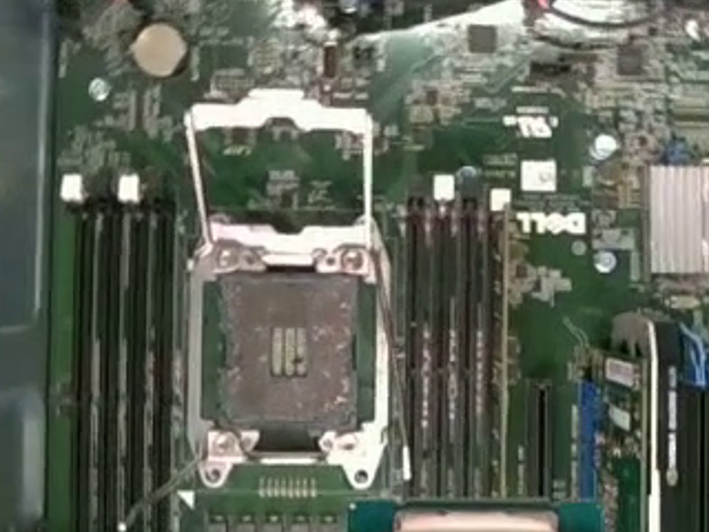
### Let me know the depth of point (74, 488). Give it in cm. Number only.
33.5

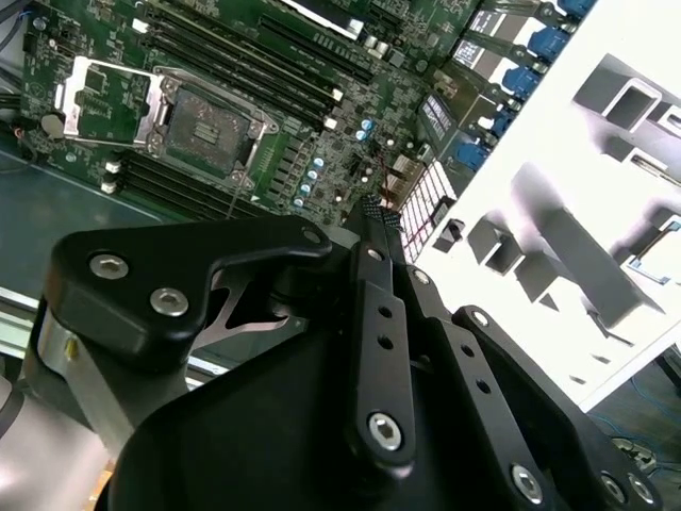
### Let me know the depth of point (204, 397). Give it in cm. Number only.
6.4

